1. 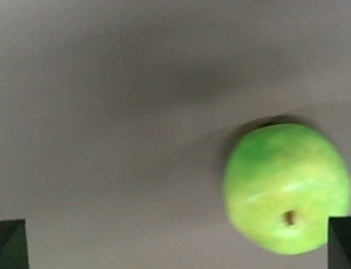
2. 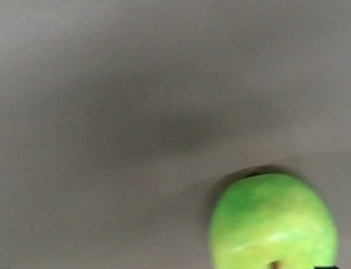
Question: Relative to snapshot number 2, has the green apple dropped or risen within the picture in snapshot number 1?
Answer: risen

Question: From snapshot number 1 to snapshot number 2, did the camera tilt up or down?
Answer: up

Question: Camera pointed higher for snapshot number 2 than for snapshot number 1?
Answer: yes

